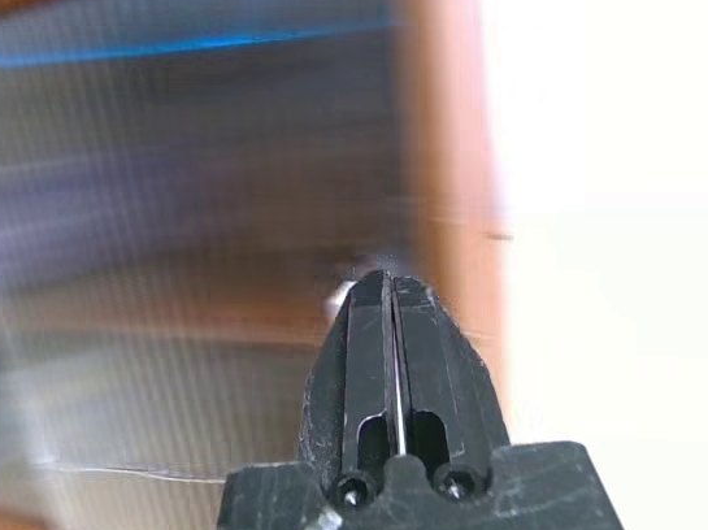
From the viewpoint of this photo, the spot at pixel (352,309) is 3.5 in away.
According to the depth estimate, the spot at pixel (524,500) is 2.2 in from the camera.
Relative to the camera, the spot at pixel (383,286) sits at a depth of 3.8 in.
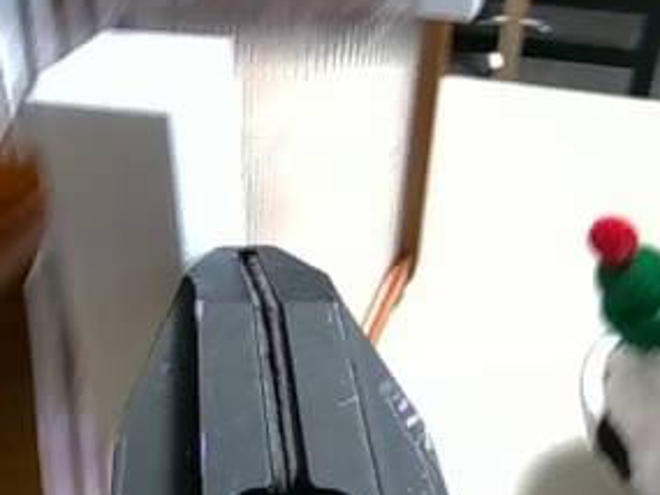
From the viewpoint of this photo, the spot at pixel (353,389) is 3.1 in away.
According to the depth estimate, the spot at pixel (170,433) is 2.8 in from the camera.
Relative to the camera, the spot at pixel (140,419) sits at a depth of 2.9 in.
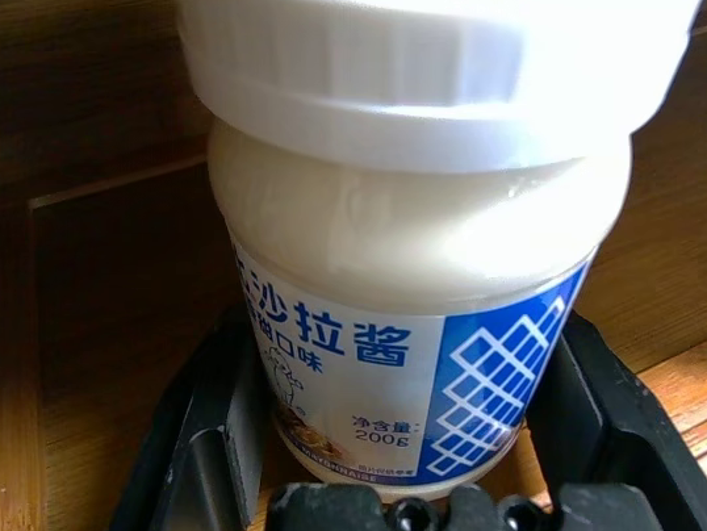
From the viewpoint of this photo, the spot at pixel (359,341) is 2.5 in away.
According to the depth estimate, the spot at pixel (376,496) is 2.3 in from the camera.
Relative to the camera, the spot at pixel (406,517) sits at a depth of 2.3 in.
